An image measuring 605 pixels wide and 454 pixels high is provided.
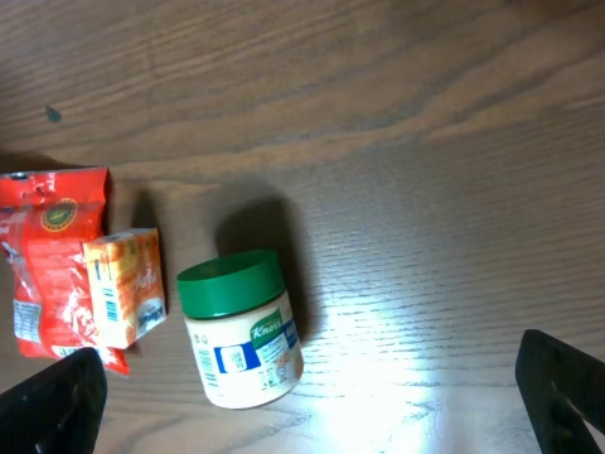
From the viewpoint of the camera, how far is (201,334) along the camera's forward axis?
0.774ft

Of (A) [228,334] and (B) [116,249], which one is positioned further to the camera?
(B) [116,249]

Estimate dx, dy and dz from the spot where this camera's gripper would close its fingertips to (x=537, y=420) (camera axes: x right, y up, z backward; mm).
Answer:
(52, -7, 7)

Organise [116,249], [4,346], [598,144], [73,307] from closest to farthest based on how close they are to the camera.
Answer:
[598,144] < [116,249] < [73,307] < [4,346]

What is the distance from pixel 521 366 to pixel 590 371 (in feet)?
0.076

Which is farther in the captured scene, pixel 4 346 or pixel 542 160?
pixel 4 346

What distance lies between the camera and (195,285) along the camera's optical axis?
0.236m

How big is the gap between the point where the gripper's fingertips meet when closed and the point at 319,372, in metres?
0.212

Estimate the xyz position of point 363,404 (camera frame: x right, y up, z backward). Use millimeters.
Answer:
(43, -126, -290)

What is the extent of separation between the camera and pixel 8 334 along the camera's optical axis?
37.6cm

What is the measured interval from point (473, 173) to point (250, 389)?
180 millimetres

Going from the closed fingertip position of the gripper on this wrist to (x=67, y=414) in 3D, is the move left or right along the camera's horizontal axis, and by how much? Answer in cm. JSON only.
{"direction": "left", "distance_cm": 4.7}

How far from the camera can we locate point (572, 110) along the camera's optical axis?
0.722 ft

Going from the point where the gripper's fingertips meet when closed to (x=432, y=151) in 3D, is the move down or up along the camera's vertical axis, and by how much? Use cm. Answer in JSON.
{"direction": "up", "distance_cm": 7.9}

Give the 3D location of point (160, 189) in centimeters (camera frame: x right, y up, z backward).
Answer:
(-10.4, 2.7, -30.0)

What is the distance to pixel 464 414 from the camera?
271 millimetres

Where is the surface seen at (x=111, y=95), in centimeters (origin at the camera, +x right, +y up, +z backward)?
(-13.9, 9.6, -29.5)

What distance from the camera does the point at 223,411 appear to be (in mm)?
325

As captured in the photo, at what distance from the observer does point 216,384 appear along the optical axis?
0.779 ft

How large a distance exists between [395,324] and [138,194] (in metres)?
0.208

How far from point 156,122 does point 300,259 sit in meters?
0.141

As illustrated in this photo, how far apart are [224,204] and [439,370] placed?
183mm

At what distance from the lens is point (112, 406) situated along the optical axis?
358mm

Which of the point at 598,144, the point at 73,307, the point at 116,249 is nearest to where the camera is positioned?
the point at 598,144

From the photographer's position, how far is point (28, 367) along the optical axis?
378mm

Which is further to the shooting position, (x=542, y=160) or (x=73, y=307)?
(x=73, y=307)

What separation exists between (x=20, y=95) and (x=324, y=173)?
0.252m
